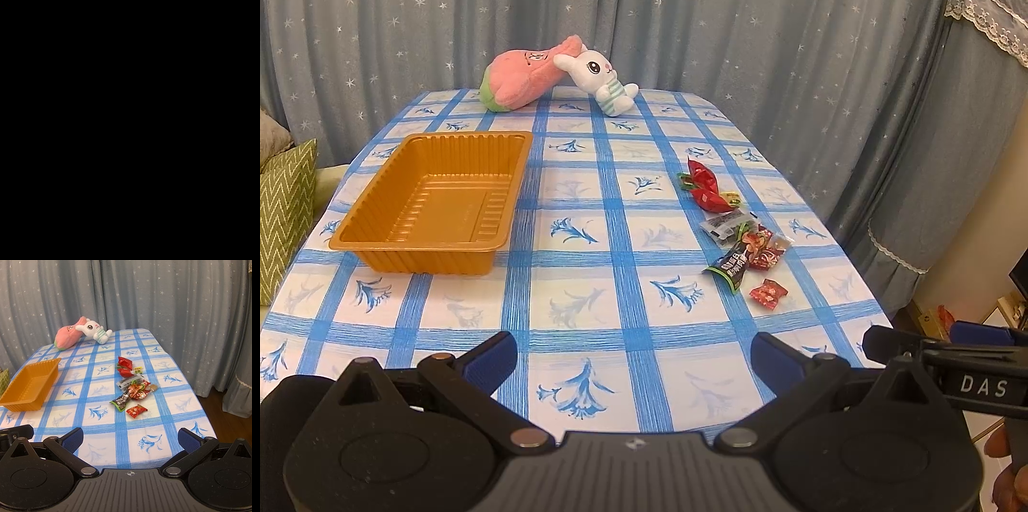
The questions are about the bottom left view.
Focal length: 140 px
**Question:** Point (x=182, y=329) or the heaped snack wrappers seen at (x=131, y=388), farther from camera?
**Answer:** point (x=182, y=329)

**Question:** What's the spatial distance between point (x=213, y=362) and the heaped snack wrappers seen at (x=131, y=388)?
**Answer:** 107.0 centimetres

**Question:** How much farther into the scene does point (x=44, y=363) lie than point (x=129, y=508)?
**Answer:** 52.6 centimetres

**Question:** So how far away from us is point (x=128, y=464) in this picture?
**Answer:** 26.5 centimetres

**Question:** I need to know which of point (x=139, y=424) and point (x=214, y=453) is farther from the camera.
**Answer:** point (x=139, y=424)

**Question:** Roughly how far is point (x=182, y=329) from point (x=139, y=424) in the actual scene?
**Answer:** 98.2 centimetres

